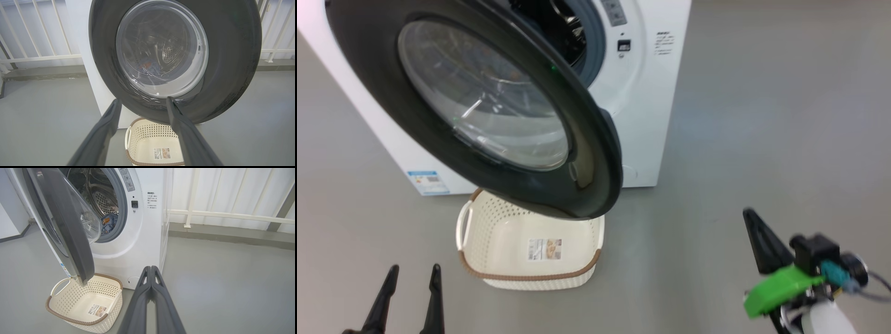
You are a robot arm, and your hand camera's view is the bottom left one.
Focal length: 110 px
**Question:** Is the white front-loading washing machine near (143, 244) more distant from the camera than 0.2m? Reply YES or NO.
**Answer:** YES

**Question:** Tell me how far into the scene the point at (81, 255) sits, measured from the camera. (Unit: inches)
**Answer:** around 7.7in

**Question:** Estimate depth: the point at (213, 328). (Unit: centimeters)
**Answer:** around 43.1cm

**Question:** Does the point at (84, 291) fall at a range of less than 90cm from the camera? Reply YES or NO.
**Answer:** YES

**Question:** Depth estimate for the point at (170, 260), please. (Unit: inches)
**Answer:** around 32.1in

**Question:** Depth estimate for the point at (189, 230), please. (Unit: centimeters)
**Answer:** around 107.4cm

